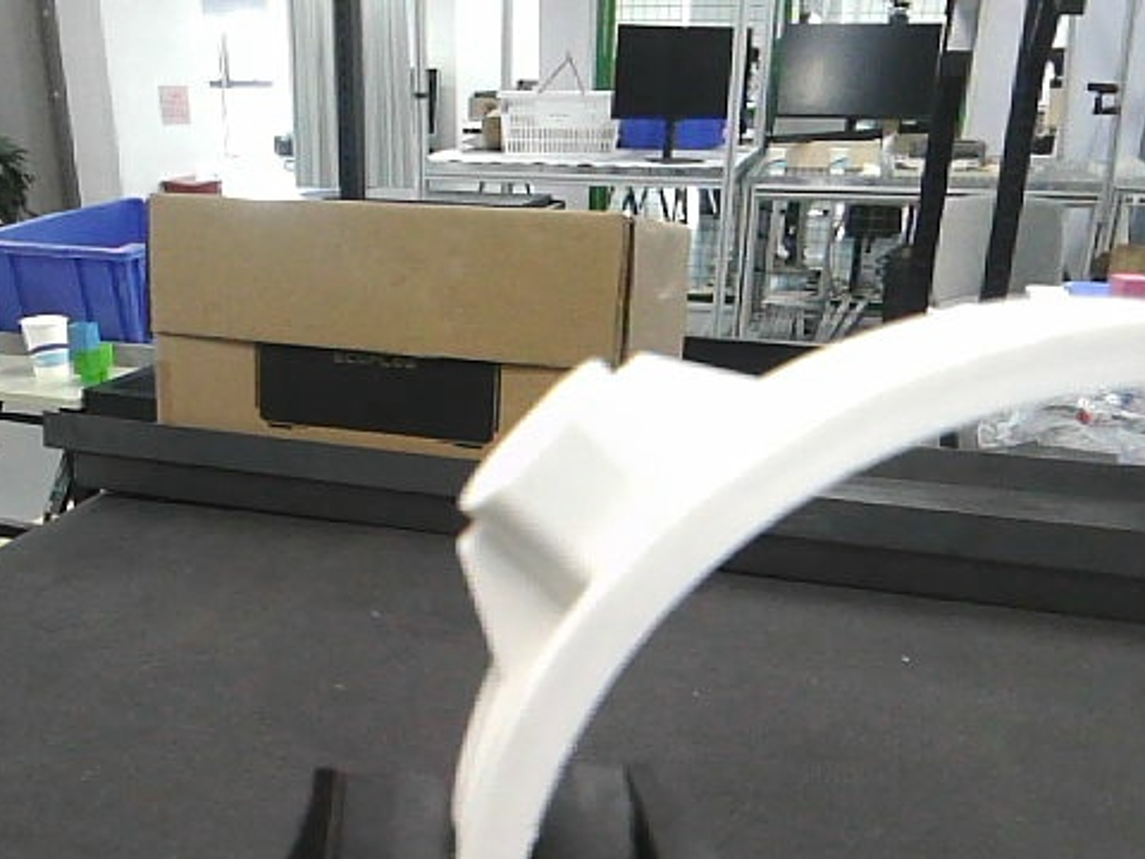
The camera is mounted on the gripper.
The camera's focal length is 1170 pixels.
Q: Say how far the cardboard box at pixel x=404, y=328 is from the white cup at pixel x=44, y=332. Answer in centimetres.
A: Approx. 87.6 centimetres
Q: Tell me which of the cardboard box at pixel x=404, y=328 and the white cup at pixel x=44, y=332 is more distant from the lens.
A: The white cup
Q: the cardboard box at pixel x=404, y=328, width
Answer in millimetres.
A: Approx. 210 millimetres
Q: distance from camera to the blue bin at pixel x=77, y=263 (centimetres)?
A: Approx. 173.4 centimetres
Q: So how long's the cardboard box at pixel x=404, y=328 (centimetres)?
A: Approx. 49.7 centimetres
